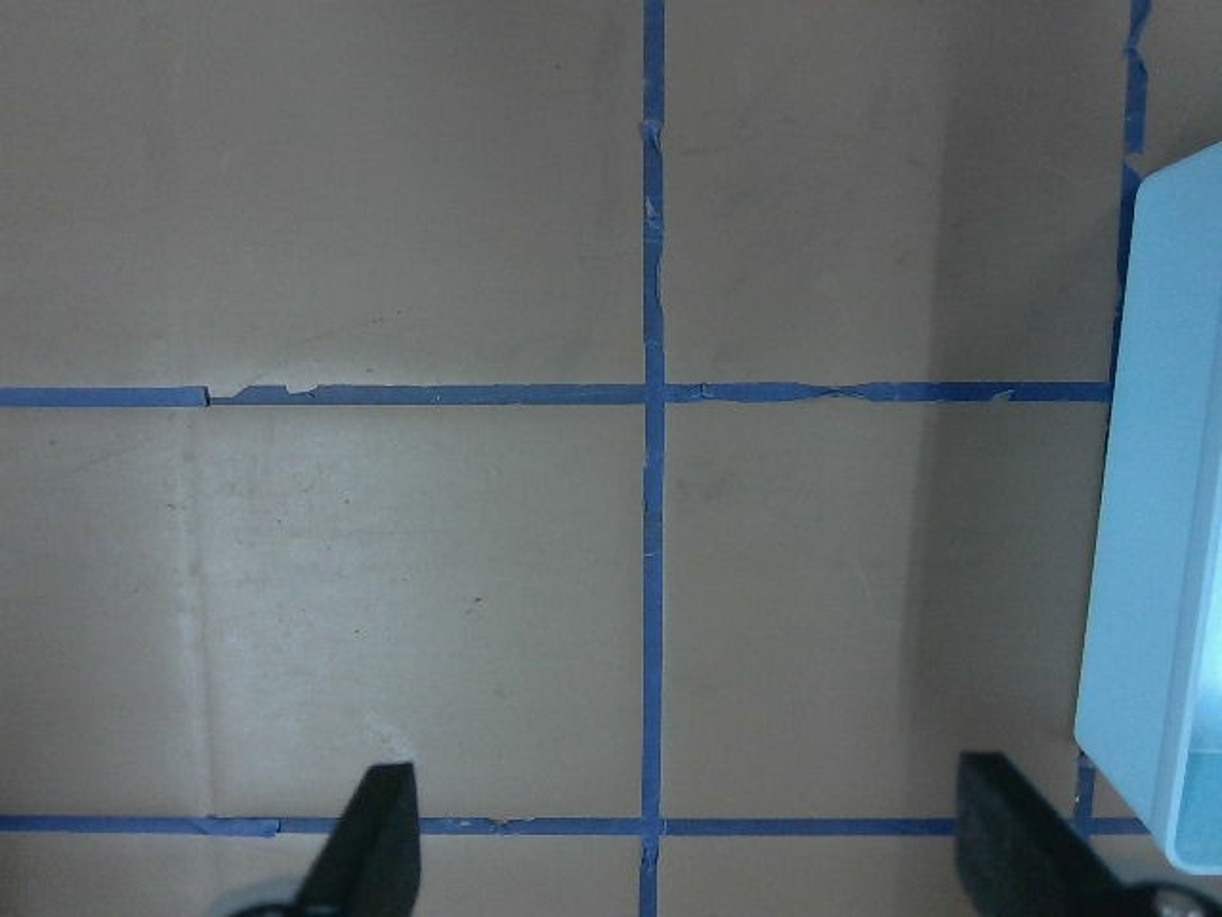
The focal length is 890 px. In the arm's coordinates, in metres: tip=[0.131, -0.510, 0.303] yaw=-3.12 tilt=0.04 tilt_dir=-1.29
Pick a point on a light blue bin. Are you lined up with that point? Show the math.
Light blue bin: at (1152, 663)
Where the gripper would land: (646, 527)
Offset right in the picture ≈ 0.226 m
Offset up in the picture ≈ -0.056 m
Picture right, in the arm's axes = (cos(yaw), sin(yaw)) = (cos(-3.12), sin(-3.12)) = (-1.000, -0.022)
Picture up, in the arm's axes = (-sin(yaw), cos(yaw)) = (0.022, -1.000)
Move = offset right · picture right + offset up · picture up = 0.226 · (-1.000, -0.022) + (-0.056) · (0.022, -1.000) = (-0.227, 0.051) m
New position = tip + move = (0.131, -0.510) + (-0.227, 0.051) = (-0.096, -0.459) m
Distance to move = √((-0.227)² + 0.051²) = 0.233 m
Lined up (within 0.02 m)? 0.233 ≥ 0.02, so no
